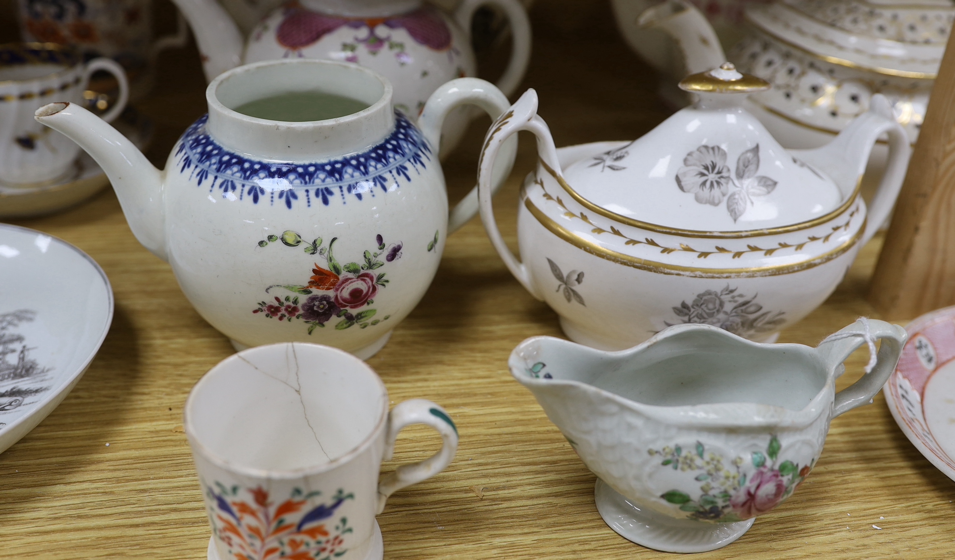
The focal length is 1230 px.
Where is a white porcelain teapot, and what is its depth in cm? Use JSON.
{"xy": [292, 204], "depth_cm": 49.8}
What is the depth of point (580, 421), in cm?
45.1
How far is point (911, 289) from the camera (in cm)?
60.8
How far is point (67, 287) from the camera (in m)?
0.57
